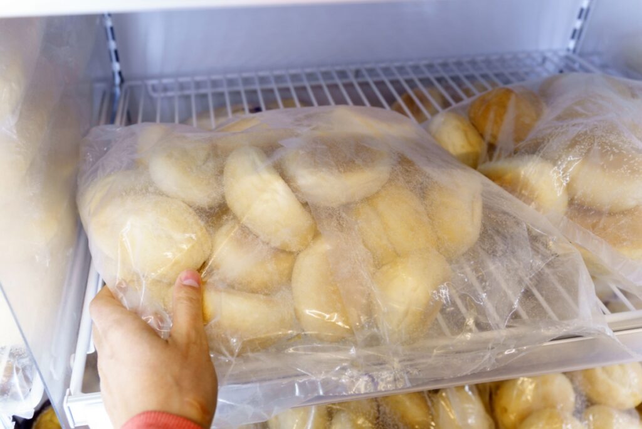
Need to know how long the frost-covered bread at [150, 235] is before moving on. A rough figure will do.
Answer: That's around 4 inches.
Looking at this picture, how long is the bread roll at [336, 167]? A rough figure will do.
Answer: 4 inches end to end.
